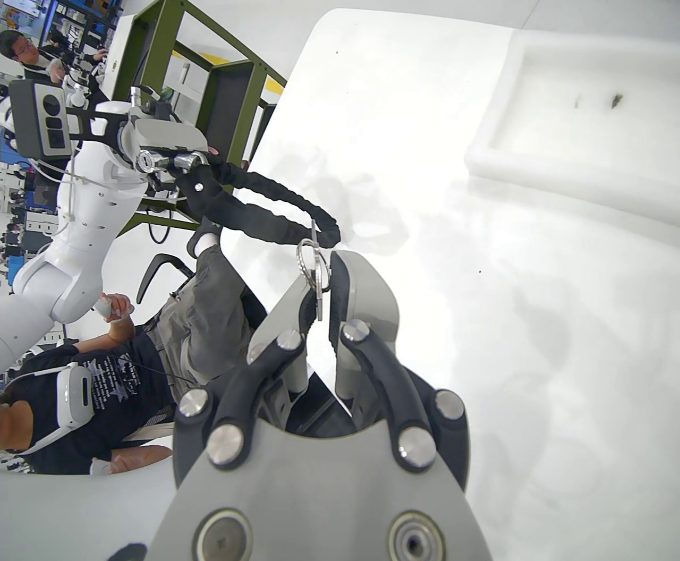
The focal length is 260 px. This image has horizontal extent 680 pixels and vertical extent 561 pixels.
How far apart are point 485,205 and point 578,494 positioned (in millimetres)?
353

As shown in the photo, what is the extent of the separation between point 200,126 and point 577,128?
4.218 feet

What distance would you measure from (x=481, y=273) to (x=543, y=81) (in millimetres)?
234

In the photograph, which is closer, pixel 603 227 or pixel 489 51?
pixel 603 227

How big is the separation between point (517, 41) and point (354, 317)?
38.3 cm

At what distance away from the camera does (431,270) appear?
1.177 ft

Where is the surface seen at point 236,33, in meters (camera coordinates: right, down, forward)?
(-0.698, -1.718, 1.769)

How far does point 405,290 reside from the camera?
38.0 centimetres

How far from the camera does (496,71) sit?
1.039 feet

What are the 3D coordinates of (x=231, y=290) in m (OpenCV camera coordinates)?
(-0.252, 0.059, 0.636)

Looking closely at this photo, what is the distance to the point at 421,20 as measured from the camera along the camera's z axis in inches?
14.90

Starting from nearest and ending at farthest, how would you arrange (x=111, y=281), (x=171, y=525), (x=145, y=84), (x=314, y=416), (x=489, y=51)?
(x=171, y=525) → (x=489, y=51) → (x=145, y=84) → (x=314, y=416) → (x=111, y=281)

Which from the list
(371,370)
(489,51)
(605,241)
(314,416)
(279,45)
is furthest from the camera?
(279,45)

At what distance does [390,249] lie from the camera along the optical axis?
0.397 metres

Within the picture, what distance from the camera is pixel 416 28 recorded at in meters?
0.383

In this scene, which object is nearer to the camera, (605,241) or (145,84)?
(605,241)

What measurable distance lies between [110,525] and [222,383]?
339mm

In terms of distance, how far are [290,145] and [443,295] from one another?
0.426m

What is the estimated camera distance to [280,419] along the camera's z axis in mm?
81

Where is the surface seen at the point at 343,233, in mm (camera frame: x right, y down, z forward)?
(19, -60, 449)

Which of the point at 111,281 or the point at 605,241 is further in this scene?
the point at 111,281

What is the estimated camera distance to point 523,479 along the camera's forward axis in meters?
0.275

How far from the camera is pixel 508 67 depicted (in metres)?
0.272
